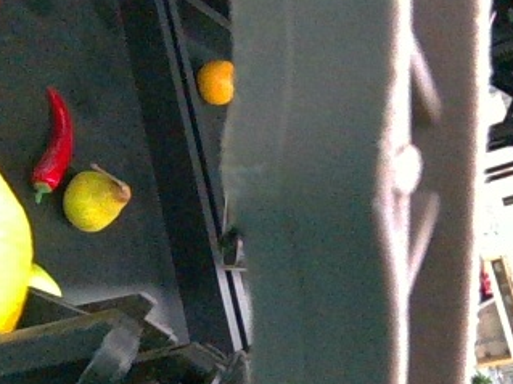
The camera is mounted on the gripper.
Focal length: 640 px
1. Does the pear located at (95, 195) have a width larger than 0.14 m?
no
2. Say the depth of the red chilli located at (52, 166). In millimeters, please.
719 mm
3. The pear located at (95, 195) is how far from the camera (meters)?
0.730 m
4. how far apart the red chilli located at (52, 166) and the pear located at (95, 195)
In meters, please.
0.058 m
